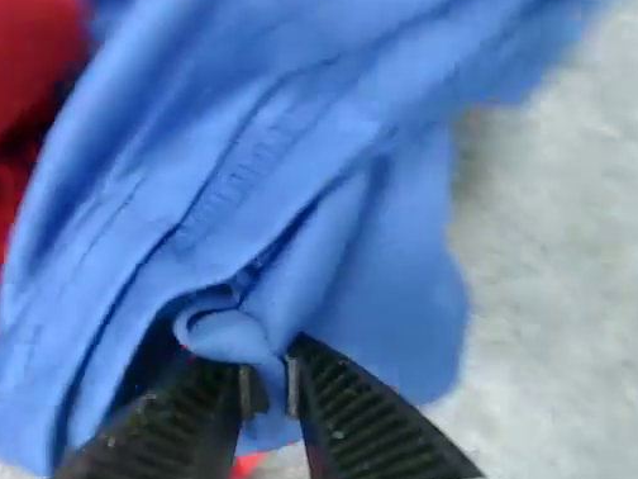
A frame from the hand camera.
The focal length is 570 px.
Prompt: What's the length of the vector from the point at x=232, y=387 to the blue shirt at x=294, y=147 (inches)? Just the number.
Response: 1.8

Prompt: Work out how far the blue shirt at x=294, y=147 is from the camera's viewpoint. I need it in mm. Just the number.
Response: 110

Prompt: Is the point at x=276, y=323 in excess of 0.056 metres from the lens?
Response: yep

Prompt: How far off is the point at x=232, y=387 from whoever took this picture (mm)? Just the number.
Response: 108

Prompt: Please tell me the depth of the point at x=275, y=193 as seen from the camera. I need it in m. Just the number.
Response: 0.112

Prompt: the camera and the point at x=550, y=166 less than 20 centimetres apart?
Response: yep

